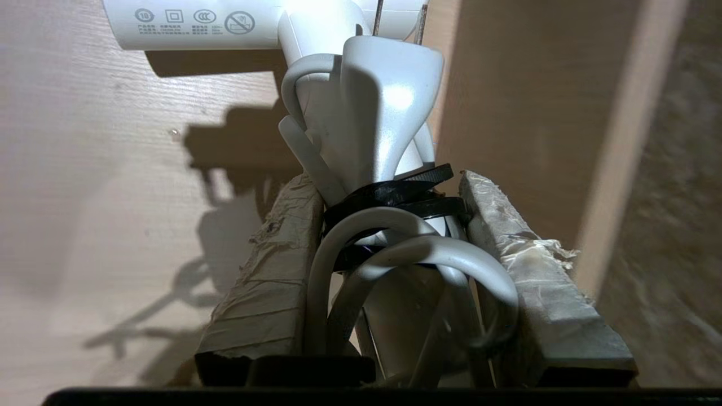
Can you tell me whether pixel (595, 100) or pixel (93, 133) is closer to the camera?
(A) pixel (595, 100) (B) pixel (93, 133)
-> B
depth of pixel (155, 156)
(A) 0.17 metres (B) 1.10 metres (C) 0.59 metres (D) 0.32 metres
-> A
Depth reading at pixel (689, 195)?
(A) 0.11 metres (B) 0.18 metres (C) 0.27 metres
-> B
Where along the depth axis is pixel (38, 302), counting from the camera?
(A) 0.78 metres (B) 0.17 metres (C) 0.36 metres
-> B
